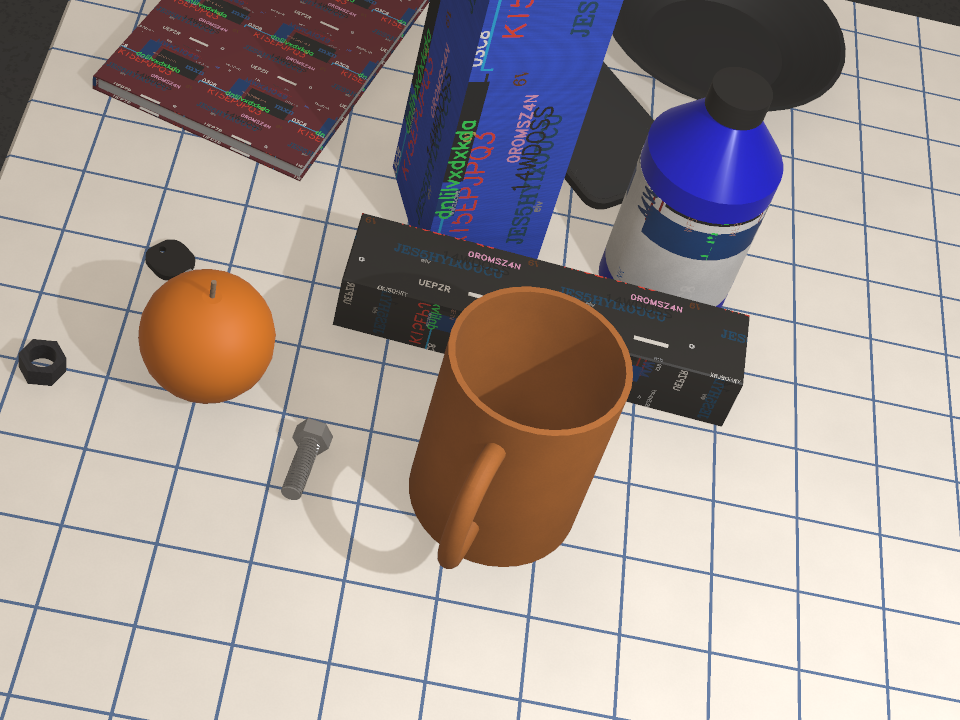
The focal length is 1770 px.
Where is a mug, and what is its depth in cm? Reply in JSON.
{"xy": [517, 466], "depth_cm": 75.8}
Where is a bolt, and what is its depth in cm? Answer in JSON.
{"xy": [305, 455], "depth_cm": 82.3}
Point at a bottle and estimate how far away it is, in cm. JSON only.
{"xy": [698, 193], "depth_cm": 85.4}
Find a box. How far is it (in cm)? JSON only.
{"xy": [452, 272], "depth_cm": 87.8}
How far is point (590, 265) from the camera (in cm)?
95.0
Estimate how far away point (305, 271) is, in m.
0.909
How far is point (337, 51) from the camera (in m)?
1.001
